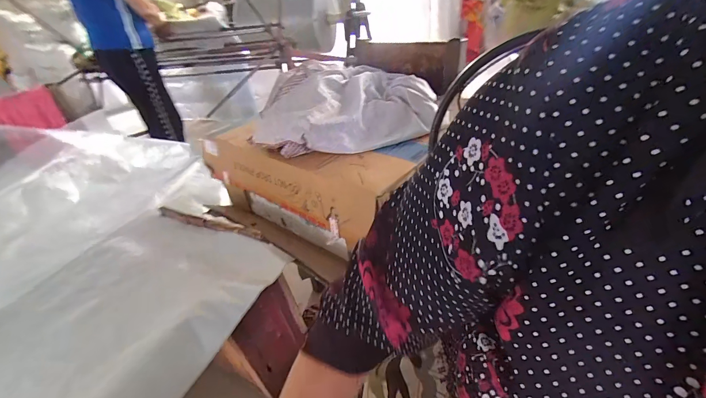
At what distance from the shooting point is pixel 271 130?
0.778 meters

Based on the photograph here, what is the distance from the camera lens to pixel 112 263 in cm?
76.8

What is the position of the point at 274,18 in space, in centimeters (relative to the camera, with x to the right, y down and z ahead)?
(-48.0, -109.9, 199.3)

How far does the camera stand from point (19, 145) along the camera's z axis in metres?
1.040

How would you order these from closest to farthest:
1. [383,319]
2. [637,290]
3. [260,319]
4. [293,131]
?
[637,290] → [383,319] → [293,131] → [260,319]

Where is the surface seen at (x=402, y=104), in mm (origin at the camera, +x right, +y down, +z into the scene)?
(119, -228, 786)

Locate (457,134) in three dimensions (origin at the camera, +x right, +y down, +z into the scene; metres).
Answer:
(0.064, -0.040, 0.201)

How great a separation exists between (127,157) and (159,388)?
1057mm

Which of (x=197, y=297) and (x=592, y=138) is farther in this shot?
(x=197, y=297)

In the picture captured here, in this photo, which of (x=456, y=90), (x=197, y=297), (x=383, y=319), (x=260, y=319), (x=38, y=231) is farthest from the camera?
(x=38, y=231)

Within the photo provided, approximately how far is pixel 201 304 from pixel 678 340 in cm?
66.2

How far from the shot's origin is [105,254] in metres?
0.810

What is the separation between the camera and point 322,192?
26.62 inches

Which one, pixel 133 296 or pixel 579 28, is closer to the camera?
pixel 579 28

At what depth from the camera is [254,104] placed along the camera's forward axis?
222.0 centimetres

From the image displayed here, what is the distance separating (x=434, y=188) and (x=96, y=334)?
0.706m

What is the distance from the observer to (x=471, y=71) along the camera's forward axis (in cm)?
53.8

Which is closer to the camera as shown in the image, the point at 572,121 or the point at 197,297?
the point at 572,121

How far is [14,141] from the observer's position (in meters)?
1.027

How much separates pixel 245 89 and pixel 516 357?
2063mm

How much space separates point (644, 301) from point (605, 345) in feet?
0.095

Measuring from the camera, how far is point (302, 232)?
0.869 m

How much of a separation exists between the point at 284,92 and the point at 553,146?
81.3cm
